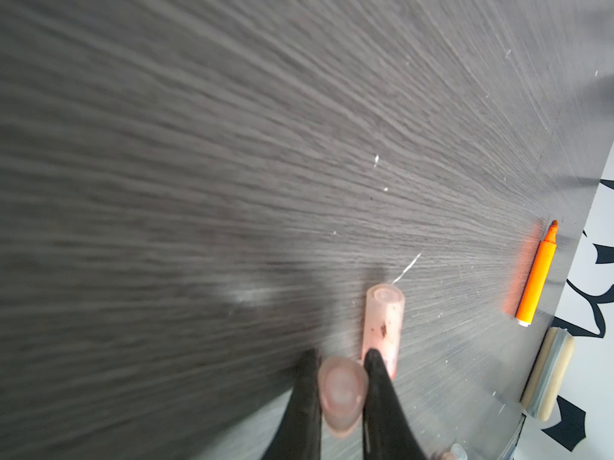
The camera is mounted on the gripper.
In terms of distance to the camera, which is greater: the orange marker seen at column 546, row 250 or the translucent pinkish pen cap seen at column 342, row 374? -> The orange marker, it's more distant.
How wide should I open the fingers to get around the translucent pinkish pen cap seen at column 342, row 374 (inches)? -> Around 0.5 in, I'd say.
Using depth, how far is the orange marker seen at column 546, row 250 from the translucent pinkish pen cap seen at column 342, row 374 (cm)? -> Just about 32.2 cm.
